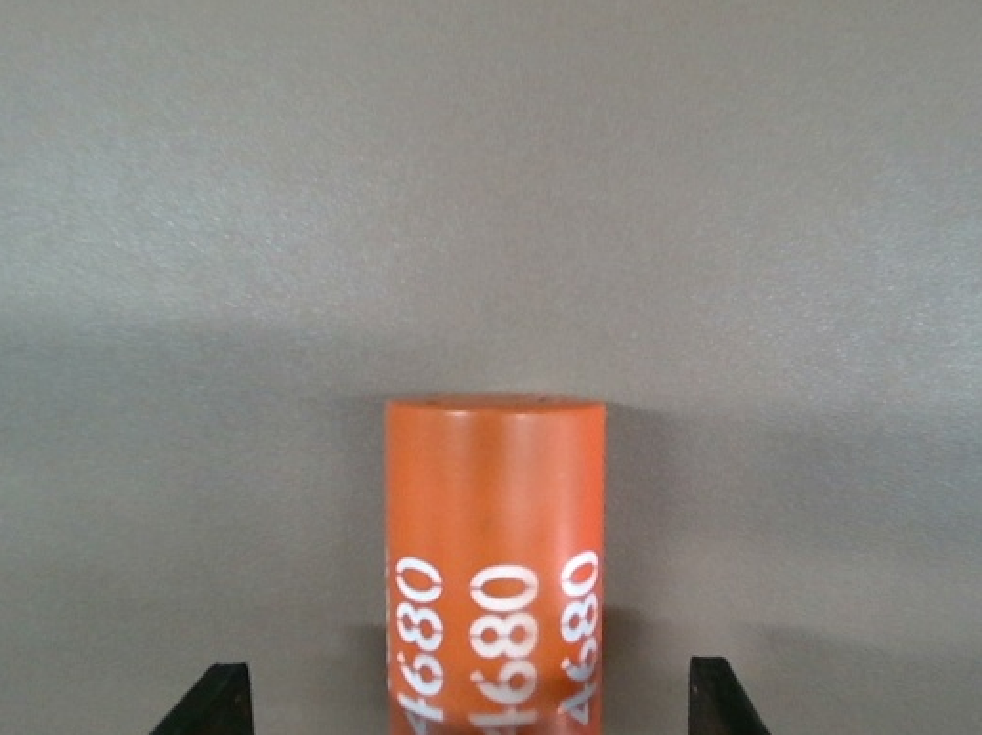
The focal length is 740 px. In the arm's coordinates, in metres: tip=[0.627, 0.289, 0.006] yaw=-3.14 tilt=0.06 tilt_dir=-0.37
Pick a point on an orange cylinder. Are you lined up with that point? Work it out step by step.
Orange cylinder: at (497, 476)
Going straight down, the gripper lands at: (475, 677)
Error right in the picture ≈ 0.008 m
Error up in the picture ≈ 0.050 m
Picture right, in the arm's axes = (cos(yaw), sin(yaw)) = (cos(-3.14), sin(-3.14)) = (-1.000, -0.002)
Picture up, in the arm's axes = (-sin(yaw), cos(yaw)) = (0.002, -1.000)
Move = error right × picture right + error up × picture up = 0.008 × (-1.000, -0.002) + 0.050 × (0.002, -1.000) = (-0.008, -0.050) m
New position = tip + move = (0.627, 0.289) + (-0.008, -0.050) = (0.619, 0.239) m
Length of the move = √((-0.008)² + (-0.050)²) = 0.051 m
Lined up (within 0.02 m)? 0.051 ≥ 0.02, so no
